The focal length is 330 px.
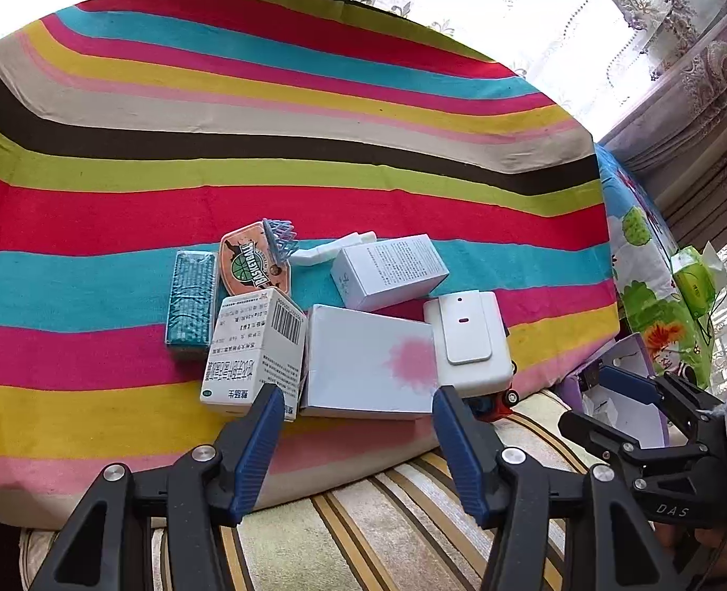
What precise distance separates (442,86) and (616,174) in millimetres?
507

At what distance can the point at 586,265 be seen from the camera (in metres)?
0.457

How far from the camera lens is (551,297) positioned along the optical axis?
1.208 feet

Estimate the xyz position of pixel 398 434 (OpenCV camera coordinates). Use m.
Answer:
(0.025, 0.099, 0.216)

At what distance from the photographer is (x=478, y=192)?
41.9cm

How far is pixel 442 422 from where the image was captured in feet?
0.319

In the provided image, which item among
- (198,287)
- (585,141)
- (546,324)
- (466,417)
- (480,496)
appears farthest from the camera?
(585,141)

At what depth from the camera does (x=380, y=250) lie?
244mm

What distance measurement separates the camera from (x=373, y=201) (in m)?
0.326

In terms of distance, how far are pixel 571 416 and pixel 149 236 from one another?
0.320 m

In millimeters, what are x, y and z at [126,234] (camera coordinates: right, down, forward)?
(-190, -51, 208)

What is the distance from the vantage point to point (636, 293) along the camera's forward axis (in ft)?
1.706

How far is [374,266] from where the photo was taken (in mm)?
235

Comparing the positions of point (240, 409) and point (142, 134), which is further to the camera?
point (142, 134)

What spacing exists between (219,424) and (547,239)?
0.487 m

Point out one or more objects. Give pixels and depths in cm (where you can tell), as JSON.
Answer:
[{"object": "pink blot", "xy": [415, 362], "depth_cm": 21.0}, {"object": "green tissue pack", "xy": [695, 278]}, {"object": "basketball toy", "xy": [256, 262], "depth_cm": 22.4}, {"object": "white text box", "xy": [388, 270], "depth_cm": 23.8}, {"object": "cartoon-print blanket", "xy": [642, 267]}, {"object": "teal pack", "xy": [192, 296], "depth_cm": 18.2}]

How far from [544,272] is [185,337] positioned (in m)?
0.415

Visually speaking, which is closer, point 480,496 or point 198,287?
point 480,496
